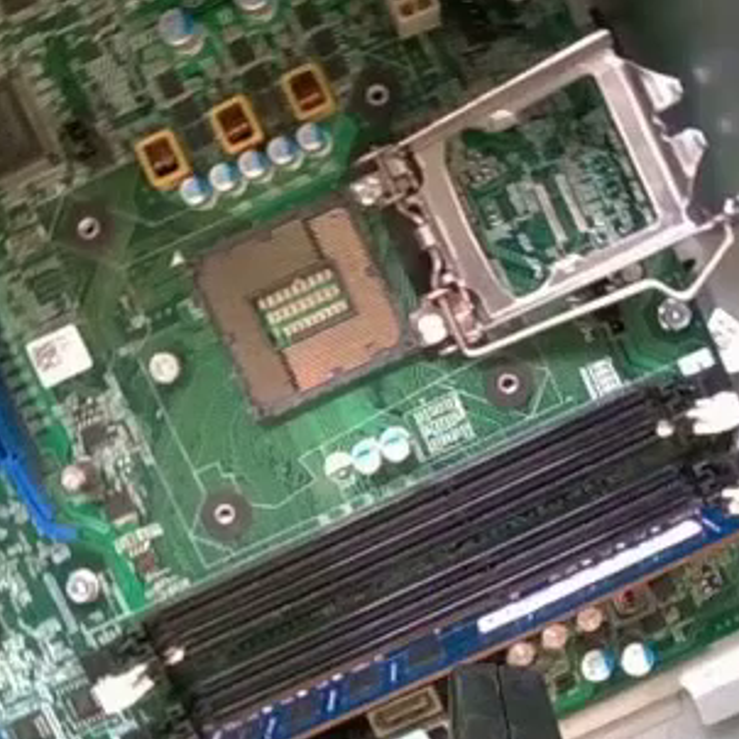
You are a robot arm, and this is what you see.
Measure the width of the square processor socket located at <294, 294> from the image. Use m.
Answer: The real width of the square processor socket located at <294, 294> is roughly 0.040 m.
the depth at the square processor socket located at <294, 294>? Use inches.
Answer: The square processor socket located at <294, 294> has a depth from the camera of 9.1 in.
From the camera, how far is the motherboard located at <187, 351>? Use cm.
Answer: The motherboard located at <187, 351> sits 23.2 cm from the camera.
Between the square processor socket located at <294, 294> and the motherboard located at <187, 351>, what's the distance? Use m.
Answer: A string stretched from the square processor socket located at <294, 294> to the motherboard located at <187, 351> would measure 0.029 m.
